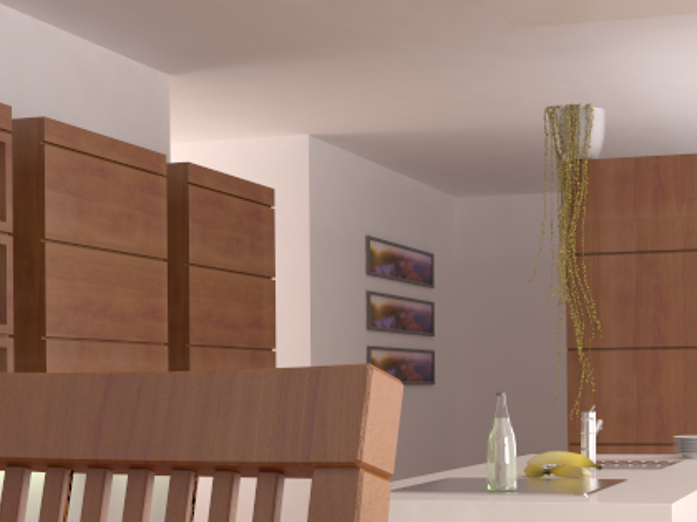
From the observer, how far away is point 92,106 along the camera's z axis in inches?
247

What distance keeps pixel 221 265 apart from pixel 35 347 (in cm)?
146

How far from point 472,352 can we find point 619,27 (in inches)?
214

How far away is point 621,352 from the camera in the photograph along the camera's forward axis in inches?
239

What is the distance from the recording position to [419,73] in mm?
6891

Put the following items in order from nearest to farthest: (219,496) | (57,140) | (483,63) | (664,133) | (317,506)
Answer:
(317,506) < (219,496) < (57,140) < (483,63) < (664,133)

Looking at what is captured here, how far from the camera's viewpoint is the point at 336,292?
8842 mm

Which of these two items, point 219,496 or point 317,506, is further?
point 219,496

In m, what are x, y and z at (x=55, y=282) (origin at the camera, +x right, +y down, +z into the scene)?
(-1.03, 0.08, 5.24)

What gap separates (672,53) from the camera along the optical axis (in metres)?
6.47

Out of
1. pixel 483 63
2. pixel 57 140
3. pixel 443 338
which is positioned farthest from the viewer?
pixel 443 338

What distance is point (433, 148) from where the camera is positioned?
355 inches

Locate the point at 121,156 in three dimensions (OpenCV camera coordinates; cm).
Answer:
(-86, -39, 573)

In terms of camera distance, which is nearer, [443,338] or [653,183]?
[653,183]

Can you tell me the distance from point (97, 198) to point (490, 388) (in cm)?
604

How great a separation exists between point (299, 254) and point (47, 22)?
2836mm

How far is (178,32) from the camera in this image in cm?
612

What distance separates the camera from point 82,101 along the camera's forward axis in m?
6.20

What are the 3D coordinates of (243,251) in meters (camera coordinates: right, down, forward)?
(-0.47, -0.04, 6.73)

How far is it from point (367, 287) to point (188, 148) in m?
1.46

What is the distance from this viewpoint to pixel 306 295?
333 inches

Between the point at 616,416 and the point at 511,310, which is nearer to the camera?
the point at 616,416

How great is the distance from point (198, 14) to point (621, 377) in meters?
2.25
